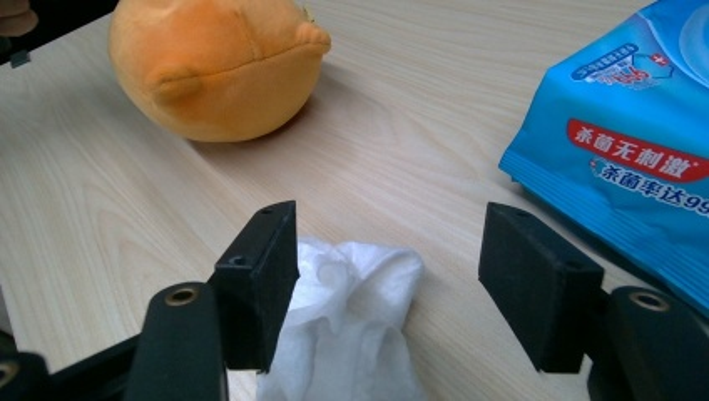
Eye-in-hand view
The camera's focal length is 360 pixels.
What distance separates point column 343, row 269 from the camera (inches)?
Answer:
5.7 inches.
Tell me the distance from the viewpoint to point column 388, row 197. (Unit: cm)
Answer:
20.8 centimeters.
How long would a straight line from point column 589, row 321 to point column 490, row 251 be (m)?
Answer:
0.031 meters.
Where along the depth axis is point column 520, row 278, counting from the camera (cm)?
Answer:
8.2 centimeters.
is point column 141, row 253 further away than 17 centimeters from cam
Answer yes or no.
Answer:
Yes.
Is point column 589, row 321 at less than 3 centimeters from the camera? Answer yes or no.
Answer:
No.
